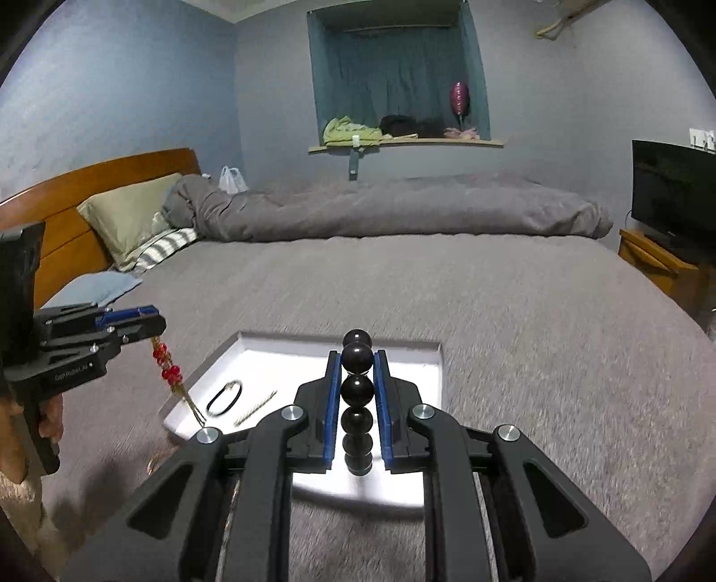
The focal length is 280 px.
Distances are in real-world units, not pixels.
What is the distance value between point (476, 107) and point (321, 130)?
4.428ft

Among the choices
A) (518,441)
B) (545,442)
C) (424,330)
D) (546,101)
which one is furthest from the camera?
(546,101)

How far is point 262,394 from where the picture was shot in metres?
0.305

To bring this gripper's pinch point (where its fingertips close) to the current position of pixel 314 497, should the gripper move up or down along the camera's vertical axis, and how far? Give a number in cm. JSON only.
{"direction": "down", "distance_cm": 12.7}

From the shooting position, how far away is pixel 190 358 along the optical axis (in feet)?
1.244

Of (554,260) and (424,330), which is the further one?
(554,260)

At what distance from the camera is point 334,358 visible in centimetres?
11.4

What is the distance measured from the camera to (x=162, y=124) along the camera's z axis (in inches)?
47.96

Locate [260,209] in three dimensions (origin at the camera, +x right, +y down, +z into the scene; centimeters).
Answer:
(-34.8, -31.4, 95.0)

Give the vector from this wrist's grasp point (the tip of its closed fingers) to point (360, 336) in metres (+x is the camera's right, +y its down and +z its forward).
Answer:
(0.002, -0.015, 0.007)

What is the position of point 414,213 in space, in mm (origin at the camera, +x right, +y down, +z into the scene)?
(178, -237, 775)

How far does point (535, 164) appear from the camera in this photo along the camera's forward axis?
173.7cm

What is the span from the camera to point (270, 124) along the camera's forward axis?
200.2cm

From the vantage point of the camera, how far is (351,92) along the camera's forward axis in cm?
223.1

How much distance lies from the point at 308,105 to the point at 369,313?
7.209 ft

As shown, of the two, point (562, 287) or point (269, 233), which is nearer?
point (562, 287)

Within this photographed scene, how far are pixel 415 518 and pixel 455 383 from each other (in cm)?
16.1

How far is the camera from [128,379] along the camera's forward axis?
12.97 inches

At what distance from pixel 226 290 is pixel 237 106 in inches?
90.58

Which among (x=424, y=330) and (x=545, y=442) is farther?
(x=424, y=330)

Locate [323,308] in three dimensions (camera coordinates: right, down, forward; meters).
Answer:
(-0.053, 0.026, 0.478)

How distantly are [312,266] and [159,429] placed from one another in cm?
49.6

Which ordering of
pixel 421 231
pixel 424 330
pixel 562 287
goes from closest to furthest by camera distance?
pixel 424 330, pixel 562 287, pixel 421 231

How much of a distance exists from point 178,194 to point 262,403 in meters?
1.206

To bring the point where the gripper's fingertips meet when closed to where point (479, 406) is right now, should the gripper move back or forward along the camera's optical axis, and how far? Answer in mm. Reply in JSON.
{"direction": "forward", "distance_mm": 117}

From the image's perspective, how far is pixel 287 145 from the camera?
6.836ft

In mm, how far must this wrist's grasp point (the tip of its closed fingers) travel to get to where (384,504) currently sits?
111
